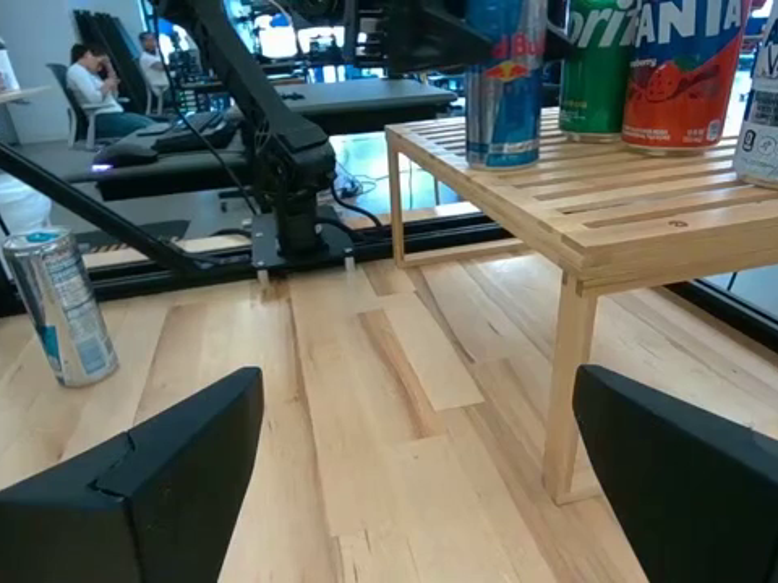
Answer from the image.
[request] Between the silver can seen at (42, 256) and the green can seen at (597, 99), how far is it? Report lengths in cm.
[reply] 45.2
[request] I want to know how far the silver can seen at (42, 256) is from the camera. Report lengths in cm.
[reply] 40.8
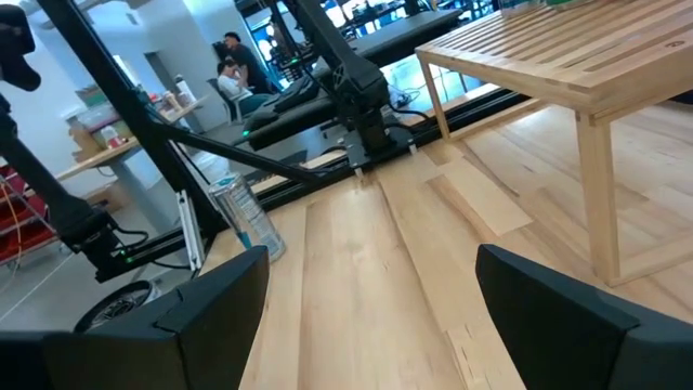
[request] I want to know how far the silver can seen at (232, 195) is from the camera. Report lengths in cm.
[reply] 46.2
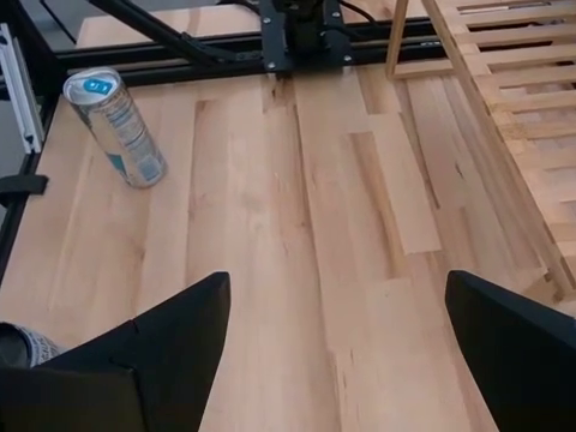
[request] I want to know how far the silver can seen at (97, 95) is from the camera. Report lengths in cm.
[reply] 35.4
